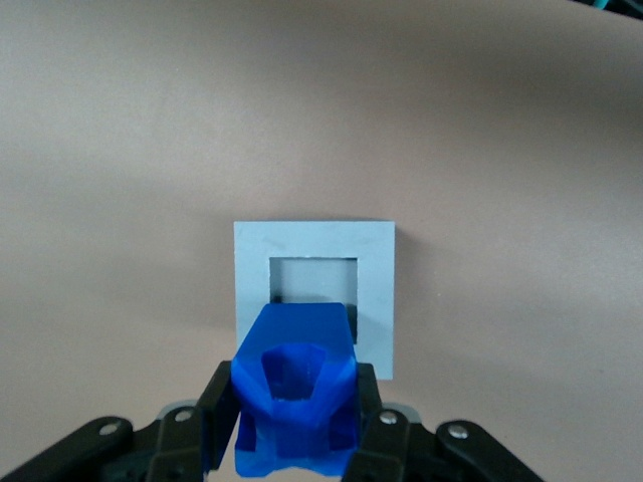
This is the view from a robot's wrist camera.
### distance from camera to the spot at [108, 444]?
[a] 0.8 inches [b] 3.7 inches [c] 2.2 inches [d] 1.3 inches
b

### Could you estimate how far the spot at [487, 208] is from the camera?
[a] 5.2 inches [b] 11.2 inches
b

### Work out how far the spot at [468, 312] is from the camera's viewpoint.
[a] 29.1 inches [b] 11.4 inches [c] 18.2 inches [d] 46.5 inches
b

### Answer this for the image: the spot at [337, 463] closer to the camera than the spot at [48, 50]?
[a] Yes [b] No
a

### The spot at [624, 79] — depth?
[a] 17.2 inches [b] 6.7 inches [c] 10.7 inches [d] 4.2 inches
c

### i need the depth for the spot at [586, 41]
[a] 4.6 inches [b] 10.8 inches [c] 3.0 inches [d] 7.0 inches
b

